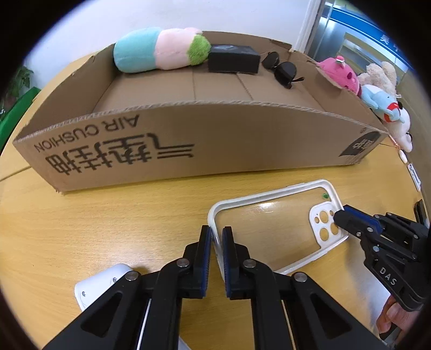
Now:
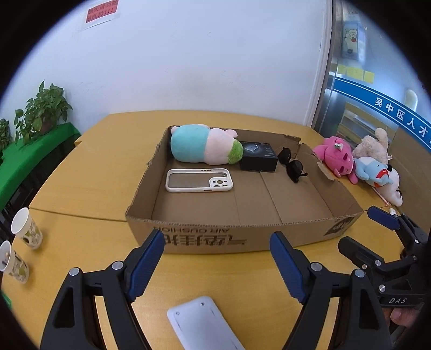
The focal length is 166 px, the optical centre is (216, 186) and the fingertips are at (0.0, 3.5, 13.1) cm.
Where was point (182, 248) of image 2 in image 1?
[93, 177]
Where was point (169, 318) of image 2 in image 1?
[75, 300]
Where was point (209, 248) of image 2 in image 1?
[132, 171]
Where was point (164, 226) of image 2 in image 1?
[42, 137]
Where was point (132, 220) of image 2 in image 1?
[17, 145]
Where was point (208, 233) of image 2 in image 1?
[107, 135]
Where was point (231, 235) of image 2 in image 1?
[153, 136]
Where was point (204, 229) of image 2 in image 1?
[92, 124]
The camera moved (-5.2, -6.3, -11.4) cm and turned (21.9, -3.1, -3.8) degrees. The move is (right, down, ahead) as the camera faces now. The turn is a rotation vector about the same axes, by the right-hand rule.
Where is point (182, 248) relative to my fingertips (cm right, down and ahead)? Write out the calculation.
In image 1: (93, 177)
Lens distortion: too large to triangulate
Estimated depth ≈ 23.2 cm
Right of the camera ≈ -5.1 cm
Down from the camera ≈ 9.3 cm
Offset = (right, down, depth) − fingertips = (-5.1, 9.3, 23.2) − (0.0, 3.5, 13.1) = (-5.1, 5.8, 10.1) cm
Between the fingers? no
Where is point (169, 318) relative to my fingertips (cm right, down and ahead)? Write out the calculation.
In image 1: (75, 300)
Lens distortion: too large to triangulate
Estimated depth ≈ 15.1 cm
Right of the camera ≈ -5.9 cm
Down from the camera ≈ 16.6 cm
Offset = (right, down, depth) − fingertips = (-5.9, 16.6, 15.1) − (0.0, 3.5, 13.1) = (-5.9, 13.1, 2.0) cm
Between the fingers? no
